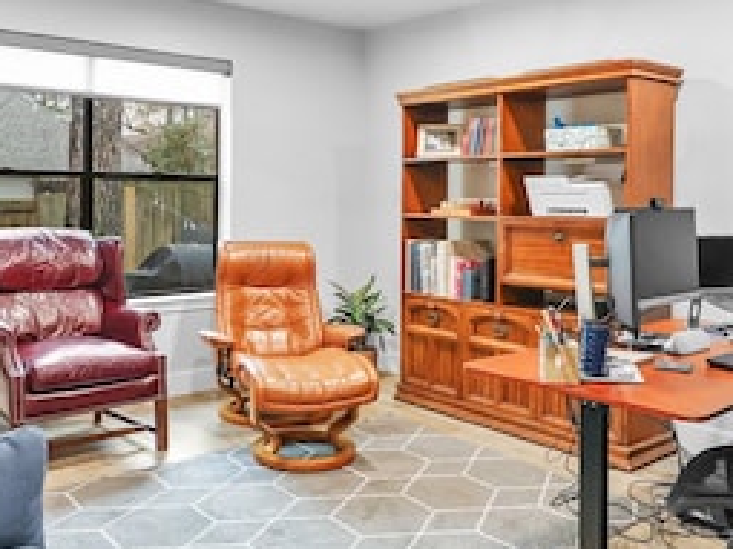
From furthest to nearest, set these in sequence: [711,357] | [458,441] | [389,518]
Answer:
1. [458,441]
2. [389,518]
3. [711,357]

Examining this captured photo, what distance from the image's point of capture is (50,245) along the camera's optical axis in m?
4.04

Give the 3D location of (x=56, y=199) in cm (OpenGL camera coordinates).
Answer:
(-182, 45, -453)

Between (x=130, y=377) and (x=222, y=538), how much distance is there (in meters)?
1.04

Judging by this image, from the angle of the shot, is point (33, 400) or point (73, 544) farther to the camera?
point (33, 400)

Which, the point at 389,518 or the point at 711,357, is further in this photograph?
the point at 389,518

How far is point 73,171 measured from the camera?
456 centimetres

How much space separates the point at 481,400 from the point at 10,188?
9.55ft

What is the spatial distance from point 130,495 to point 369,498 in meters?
0.99

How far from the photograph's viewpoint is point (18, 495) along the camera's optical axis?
1239 millimetres

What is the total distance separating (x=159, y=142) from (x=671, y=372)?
11.4 feet

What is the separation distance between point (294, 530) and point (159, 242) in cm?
251

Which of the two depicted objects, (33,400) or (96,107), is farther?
(96,107)

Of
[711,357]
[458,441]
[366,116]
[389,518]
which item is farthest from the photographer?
[366,116]

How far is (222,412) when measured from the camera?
174 inches

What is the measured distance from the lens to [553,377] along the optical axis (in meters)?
2.41

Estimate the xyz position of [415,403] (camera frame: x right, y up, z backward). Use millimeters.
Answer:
(279, -760, -4970)

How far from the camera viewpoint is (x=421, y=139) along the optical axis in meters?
5.01

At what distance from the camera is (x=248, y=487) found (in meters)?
3.49

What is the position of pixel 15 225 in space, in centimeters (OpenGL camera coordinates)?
(-200, 29, -441)

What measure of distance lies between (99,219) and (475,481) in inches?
105

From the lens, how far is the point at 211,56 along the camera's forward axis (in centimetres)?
494

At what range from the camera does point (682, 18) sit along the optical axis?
403 centimetres
